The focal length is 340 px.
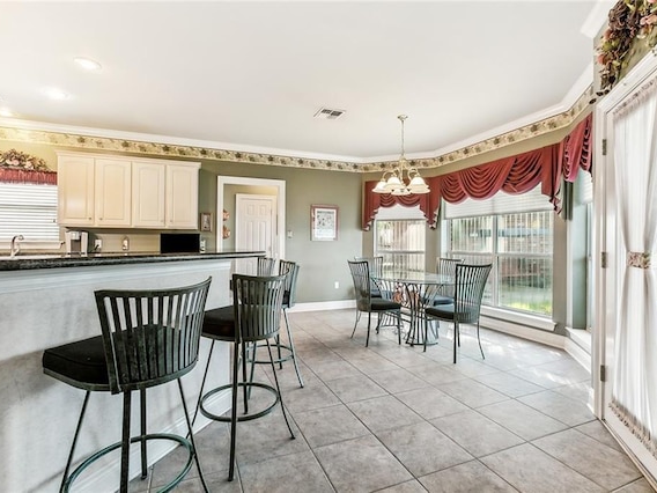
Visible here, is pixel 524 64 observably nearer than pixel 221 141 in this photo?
Yes

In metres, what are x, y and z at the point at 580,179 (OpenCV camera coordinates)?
(2.73, -0.72, 3.79)

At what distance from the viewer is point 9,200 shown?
436 cm

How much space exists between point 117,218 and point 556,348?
566 centimetres

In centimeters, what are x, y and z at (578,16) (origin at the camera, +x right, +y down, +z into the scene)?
(172, -158, 240)

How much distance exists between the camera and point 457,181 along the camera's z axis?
5.28 metres

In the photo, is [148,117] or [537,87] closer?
[537,87]

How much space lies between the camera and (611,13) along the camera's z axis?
207cm

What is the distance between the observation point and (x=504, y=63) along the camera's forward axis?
2.98 meters

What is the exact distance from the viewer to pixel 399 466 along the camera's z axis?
1.85 meters

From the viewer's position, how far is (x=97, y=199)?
4.50 meters

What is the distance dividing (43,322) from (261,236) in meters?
4.52

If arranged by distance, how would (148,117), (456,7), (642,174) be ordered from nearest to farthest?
(642,174)
(456,7)
(148,117)

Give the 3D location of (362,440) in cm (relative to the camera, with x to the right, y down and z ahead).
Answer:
(20, 117, 209)

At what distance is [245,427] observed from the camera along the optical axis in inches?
87.3

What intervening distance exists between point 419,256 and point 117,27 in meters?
4.97

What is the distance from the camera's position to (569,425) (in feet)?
7.49

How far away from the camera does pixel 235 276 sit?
5.85 feet

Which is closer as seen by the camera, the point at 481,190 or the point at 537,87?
the point at 537,87

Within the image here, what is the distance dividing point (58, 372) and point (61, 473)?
0.52 meters

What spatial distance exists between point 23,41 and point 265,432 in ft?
11.2

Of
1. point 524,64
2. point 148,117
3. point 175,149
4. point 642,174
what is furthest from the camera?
point 175,149

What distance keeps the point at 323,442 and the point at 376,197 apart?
14.9 ft
